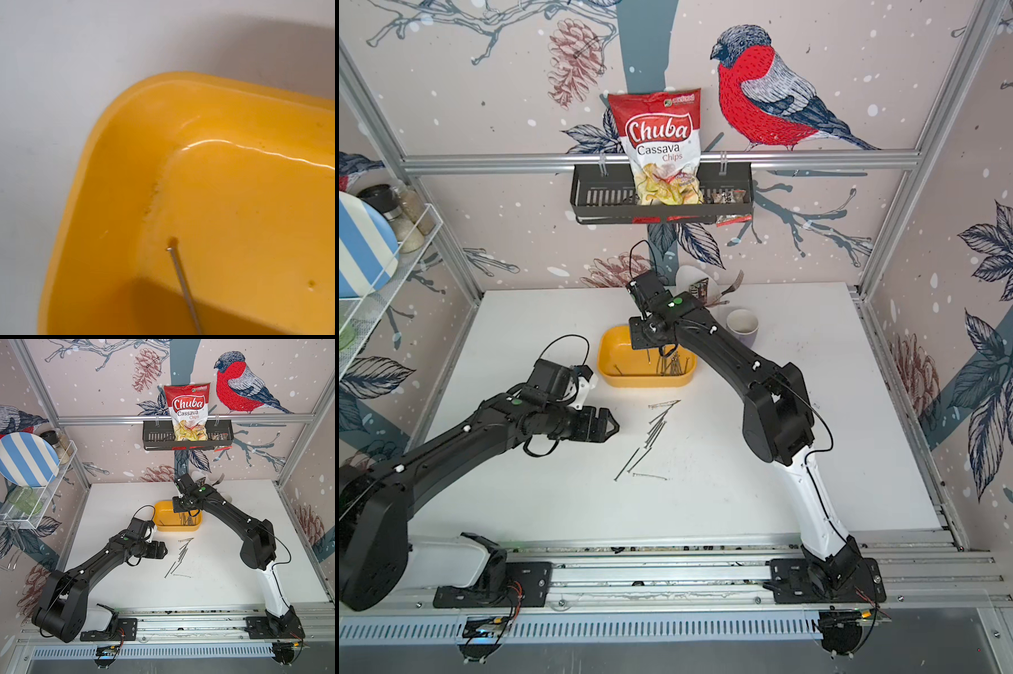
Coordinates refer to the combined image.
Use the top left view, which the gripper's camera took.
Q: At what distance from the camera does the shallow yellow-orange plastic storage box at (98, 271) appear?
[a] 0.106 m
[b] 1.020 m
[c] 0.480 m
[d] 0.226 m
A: [d]
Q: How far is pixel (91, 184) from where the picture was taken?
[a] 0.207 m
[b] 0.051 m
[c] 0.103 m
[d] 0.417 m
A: [a]
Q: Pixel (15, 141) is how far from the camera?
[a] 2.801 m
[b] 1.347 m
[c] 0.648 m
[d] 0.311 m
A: [d]
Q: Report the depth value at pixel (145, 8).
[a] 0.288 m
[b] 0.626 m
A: [a]
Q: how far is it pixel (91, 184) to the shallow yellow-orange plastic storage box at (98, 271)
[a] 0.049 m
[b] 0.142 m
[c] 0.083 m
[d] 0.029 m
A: [a]
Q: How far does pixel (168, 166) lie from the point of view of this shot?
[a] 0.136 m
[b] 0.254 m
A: [b]
